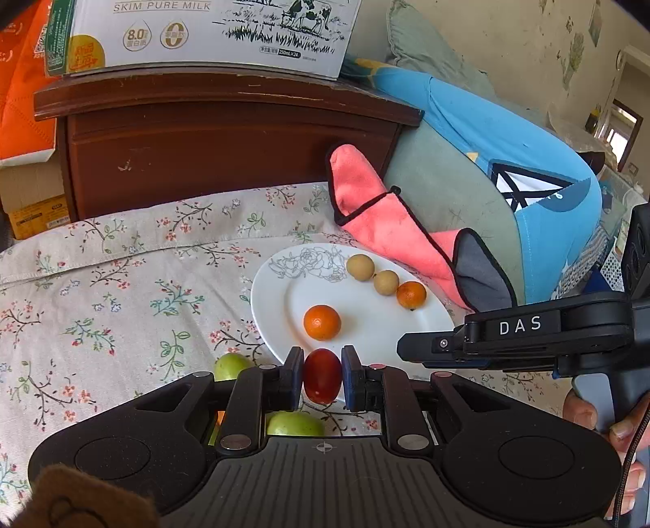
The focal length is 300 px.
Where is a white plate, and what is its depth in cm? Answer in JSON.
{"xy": [280, 293], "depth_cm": 26.9}
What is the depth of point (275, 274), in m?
0.282
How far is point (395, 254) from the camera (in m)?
0.383
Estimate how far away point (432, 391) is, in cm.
9.1
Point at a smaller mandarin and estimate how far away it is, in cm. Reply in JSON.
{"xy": [411, 295], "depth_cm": 29.5}
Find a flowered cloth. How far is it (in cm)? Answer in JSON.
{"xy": [122, 284], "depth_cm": 23.3}
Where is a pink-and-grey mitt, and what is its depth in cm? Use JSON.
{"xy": [390, 228], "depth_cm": 39.7}
